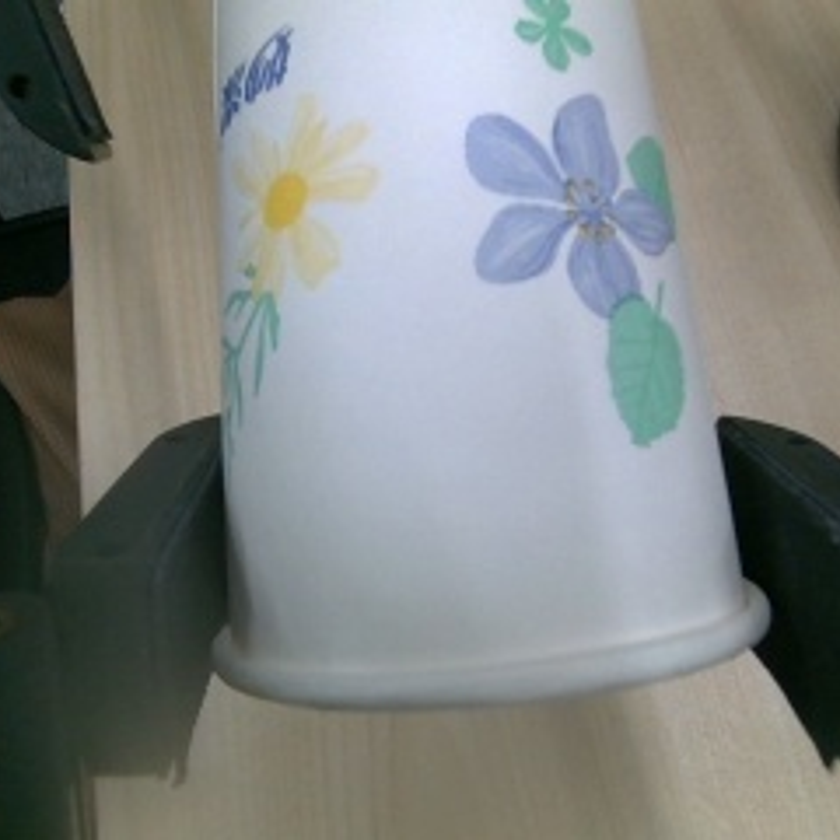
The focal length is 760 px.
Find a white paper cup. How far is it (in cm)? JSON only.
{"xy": [488, 551], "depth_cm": 5.9}
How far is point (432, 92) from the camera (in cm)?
6.0
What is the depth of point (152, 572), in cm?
6.3
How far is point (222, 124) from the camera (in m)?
0.073
